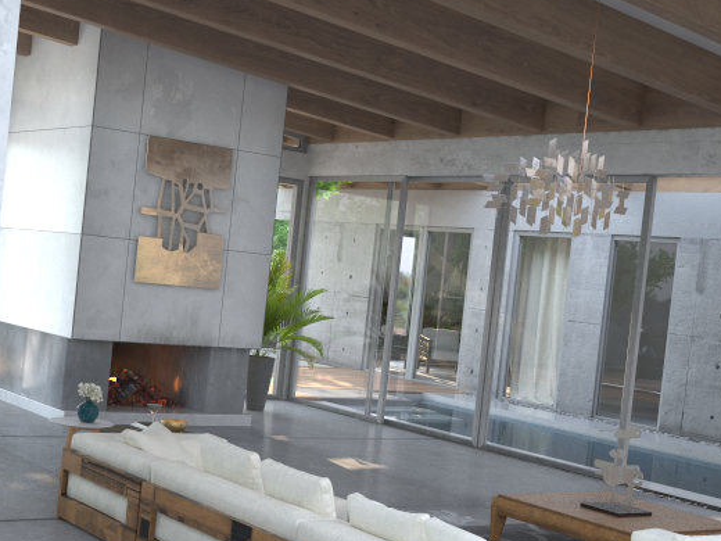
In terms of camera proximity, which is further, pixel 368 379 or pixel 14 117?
pixel 368 379

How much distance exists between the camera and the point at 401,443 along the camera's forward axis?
12.1m

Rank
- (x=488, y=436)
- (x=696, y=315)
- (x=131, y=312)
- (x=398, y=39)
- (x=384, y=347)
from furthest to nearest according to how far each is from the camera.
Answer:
(x=696, y=315)
(x=384, y=347)
(x=488, y=436)
(x=131, y=312)
(x=398, y=39)

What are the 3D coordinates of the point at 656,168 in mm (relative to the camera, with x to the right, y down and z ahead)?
(2550, -876, 10770)

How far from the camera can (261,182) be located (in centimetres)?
1204

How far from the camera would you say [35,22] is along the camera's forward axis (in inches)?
434

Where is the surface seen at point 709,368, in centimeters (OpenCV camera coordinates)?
(427, 120, 1524)

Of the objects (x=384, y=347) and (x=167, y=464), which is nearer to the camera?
(x=167, y=464)

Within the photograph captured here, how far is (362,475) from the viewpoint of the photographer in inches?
389

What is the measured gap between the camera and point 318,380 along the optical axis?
47.5 ft

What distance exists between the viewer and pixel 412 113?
12.4m

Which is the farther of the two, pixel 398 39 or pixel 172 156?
pixel 172 156

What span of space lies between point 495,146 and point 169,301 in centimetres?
358

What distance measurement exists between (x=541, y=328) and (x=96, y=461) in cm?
604

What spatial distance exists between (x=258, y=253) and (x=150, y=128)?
1668 mm

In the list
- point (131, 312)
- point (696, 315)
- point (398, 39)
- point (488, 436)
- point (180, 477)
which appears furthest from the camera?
point (696, 315)

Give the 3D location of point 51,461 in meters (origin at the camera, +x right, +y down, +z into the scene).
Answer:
(-2.28, 1.41, 8.95)

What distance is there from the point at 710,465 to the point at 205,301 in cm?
587

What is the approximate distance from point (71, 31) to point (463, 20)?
12.6 ft

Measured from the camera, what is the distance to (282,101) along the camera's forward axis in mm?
12136

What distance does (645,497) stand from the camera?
10.3 m

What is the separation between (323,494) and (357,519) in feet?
1.11

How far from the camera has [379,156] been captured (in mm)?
13823
